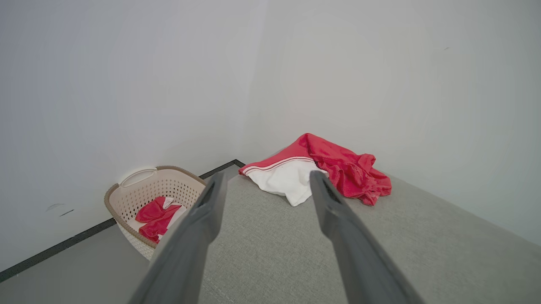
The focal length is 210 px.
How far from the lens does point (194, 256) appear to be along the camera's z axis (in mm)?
66

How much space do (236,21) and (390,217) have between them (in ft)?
2.389

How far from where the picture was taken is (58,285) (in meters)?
0.530

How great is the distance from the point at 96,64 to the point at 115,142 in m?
0.213

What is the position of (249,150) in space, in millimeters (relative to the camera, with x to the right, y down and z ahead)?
(-99, 23, 1013)

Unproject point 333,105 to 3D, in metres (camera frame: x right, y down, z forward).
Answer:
(0.225, -0.143, 0.736)

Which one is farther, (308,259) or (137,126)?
(137,126)

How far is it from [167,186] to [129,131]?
261mm

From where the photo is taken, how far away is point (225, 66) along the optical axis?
30.05 inches

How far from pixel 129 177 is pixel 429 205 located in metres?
0.806

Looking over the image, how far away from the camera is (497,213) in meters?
0.576

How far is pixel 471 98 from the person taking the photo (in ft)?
1.757

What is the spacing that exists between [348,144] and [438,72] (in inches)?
12.89

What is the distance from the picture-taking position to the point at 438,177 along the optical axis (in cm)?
63.1

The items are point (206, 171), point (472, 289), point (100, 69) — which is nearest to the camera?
point (472, 289)

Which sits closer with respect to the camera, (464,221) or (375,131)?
(464,221)

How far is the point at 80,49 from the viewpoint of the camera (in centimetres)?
42.9

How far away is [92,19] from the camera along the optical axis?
0.421 metres

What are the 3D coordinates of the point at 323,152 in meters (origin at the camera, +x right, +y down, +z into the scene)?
(0.123, 0.014, 0.475)

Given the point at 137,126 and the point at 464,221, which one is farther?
the point at 137,126

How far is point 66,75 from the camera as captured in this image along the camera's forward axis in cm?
43.0

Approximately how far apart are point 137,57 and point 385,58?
68.9 cm

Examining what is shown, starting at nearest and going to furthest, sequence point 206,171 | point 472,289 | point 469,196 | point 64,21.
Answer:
point 472,289, point 64,21, point 469,196, point 206,171
